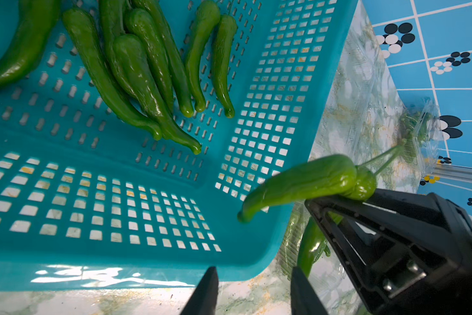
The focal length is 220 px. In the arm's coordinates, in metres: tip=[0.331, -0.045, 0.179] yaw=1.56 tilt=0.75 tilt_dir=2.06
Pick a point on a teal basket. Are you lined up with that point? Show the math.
Teal basket: at (69, 203)
Where the gripper would land if lowered straight down: (156, 200)
Offset right in the image ≈ -0.060 m
Offset up in the image ≈ 0.015 m
Image right, in the arm's axes = (cos(yaw), sin(yaw)) = (cos(1.56), sin(1.56)) = (0.011, 1.000)
Image up, in the arm's axes = (-sin(yaw), cos(yaw)) = (-1.000, 0.011)
Move = offset right × image right + offset up × image up = -0.060 × (0.011, 1.000) + 0.015 × (-1.000, 0.011) = (-0.016, -0.060) m
Target = tip + move = (0.331, -0.045) + (-0.016, -0.060) = (0.315, -0.105) m
Length of the move = √((-0.016)² + (-0.060)²) = 0.062 m
Lined up (within 0.02 m)? 0.062 ≥ 0.02, so no
